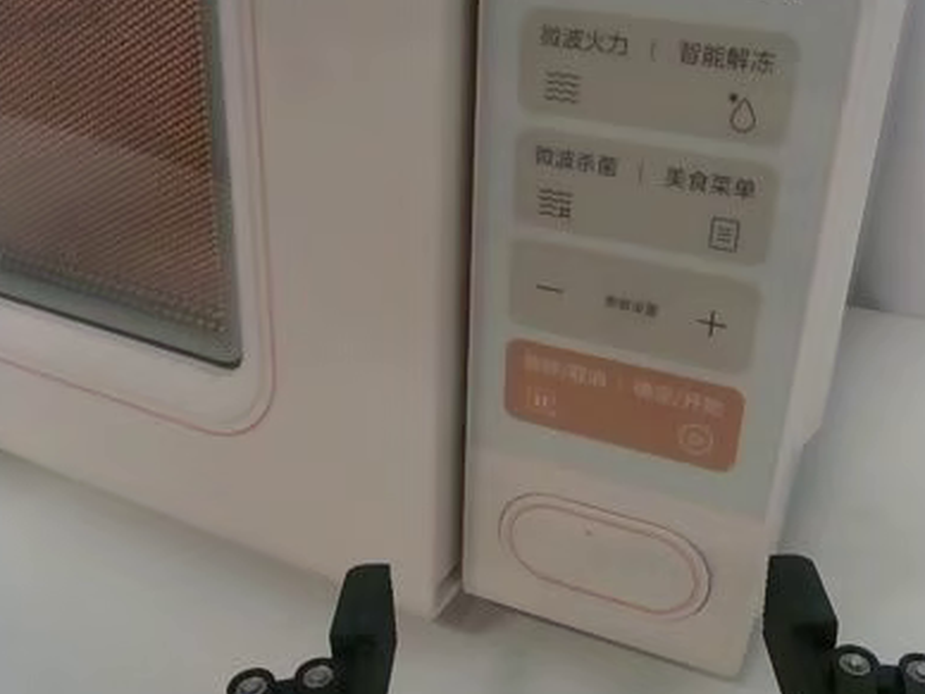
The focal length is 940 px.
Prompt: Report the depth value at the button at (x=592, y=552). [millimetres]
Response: 246 millimetres

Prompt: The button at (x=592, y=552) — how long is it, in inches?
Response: 2.2 inches

